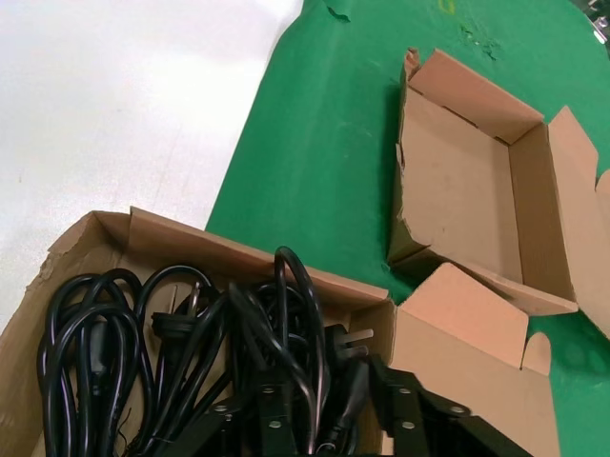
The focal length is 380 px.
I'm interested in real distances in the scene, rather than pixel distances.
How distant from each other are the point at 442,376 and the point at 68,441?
0.235 metres

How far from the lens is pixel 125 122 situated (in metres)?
0.292

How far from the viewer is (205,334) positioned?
0.222m

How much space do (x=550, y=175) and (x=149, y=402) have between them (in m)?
0.459

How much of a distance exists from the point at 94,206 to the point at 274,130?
16.2cm

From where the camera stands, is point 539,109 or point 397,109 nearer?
point 397,109

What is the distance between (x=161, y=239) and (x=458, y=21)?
0.576 m

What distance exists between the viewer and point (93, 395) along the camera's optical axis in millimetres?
195

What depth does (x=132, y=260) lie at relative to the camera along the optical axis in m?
0.249

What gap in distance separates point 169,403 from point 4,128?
0.712 ft

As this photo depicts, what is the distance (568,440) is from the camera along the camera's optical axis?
13.84 inches

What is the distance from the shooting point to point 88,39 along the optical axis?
1.000 ft

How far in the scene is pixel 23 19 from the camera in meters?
0.288

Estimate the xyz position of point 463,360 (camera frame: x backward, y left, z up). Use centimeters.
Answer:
(-29.4, -12.4, -10.3)

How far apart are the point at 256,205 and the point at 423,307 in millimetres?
152

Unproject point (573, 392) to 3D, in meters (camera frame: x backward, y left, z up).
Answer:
(-0.377, -0.272, -0.166)

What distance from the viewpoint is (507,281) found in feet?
1.047

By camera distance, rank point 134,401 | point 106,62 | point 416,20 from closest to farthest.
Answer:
point 134,401 < point 106,62 < point 416,20

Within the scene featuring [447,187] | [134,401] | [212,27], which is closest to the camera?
[134,401]

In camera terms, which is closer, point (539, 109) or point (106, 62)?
point (106, 62)

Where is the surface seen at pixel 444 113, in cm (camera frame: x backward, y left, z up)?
(-46.1, -17.0, 14.5)

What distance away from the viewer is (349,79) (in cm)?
41.3

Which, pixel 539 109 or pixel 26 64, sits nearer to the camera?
pixel 26 64
